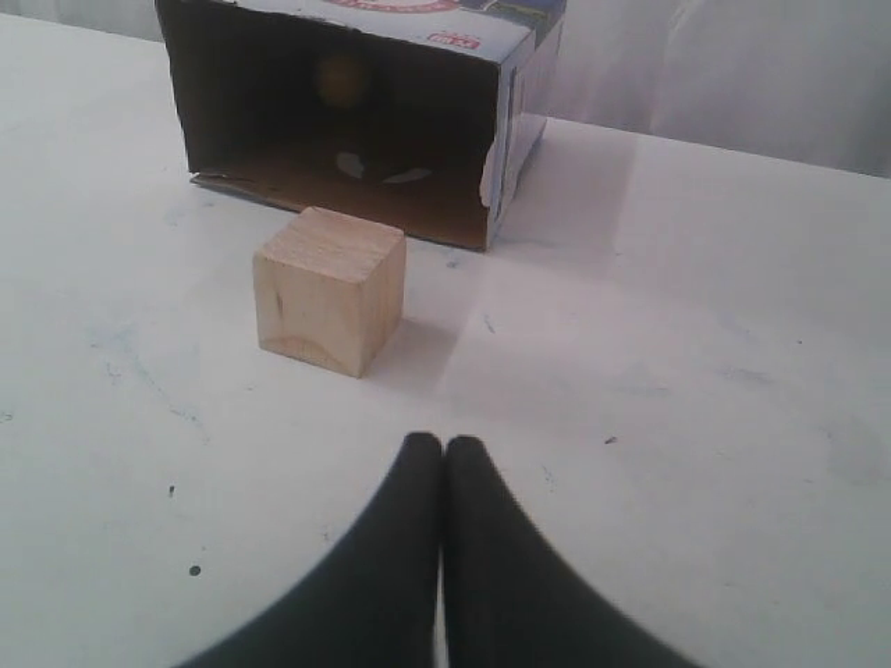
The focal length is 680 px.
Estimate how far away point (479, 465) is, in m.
0.104
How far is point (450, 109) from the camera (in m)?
0.640
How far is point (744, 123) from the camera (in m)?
0.704
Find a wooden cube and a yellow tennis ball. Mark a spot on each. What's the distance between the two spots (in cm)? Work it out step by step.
Wooden cube: pixel (329, 274), depth ~ 32.9 cm
Yellow tennis ball: pixel (341, 75), depth ~ 61.6 cm
Gap in the image plane ~ 19.4 cm
Depth gap = 61.6 - 32.9 = 28.7 cm
Total distance = sqrt(gap in the image plane**2 + depth gap**2) = sqrt(19.4**2 + 28.7**2) = 34.6 cm
